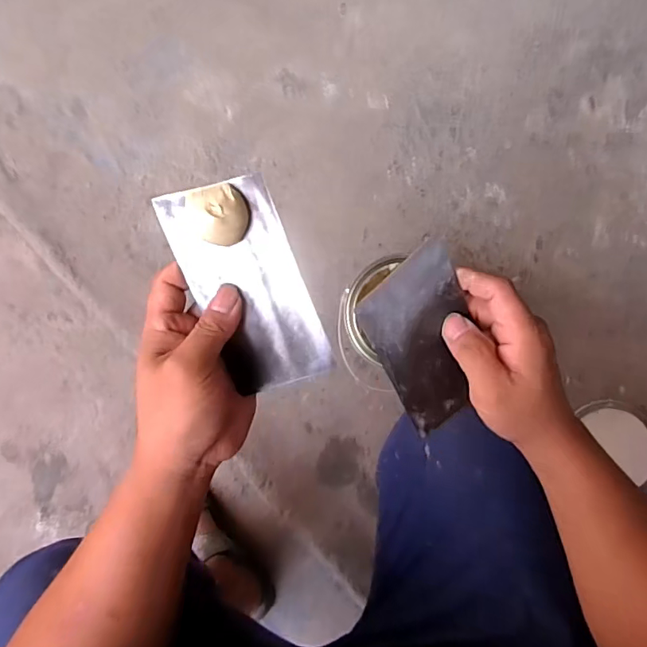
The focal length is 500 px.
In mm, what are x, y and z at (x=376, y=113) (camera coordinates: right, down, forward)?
(93, -364, 868)

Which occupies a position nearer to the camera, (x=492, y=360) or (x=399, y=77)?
(x=492, y=360)

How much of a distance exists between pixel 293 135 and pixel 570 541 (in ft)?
2.462

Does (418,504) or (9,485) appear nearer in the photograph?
(418,504)

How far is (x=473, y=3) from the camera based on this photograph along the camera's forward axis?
89.0cm

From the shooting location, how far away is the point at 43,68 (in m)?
0.955

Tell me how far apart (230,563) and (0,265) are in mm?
670

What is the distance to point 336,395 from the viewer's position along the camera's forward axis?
833 millimetres

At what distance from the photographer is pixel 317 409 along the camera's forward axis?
0.832 metres

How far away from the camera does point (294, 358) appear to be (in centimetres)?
32.5

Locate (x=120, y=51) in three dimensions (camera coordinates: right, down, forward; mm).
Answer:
(-384, -515, 949)

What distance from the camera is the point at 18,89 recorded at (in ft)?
3.112

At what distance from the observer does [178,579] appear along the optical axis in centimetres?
33.9

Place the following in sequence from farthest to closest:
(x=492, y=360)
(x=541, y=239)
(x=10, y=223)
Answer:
(x=10, y=223), (x=541, y=239), (x=492, y=360)

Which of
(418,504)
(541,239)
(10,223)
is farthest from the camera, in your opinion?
(10,223)

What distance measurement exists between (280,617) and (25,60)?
1.099m

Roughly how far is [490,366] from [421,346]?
0.048 metres

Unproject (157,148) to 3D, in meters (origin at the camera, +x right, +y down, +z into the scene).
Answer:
(-0.299, -0.316, 0.907)

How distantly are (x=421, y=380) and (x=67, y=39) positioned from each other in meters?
1.010

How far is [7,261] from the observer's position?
0.919m

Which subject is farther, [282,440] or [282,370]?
[282,440]

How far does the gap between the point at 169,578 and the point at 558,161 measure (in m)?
0.828

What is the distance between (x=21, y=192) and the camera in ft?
2.999
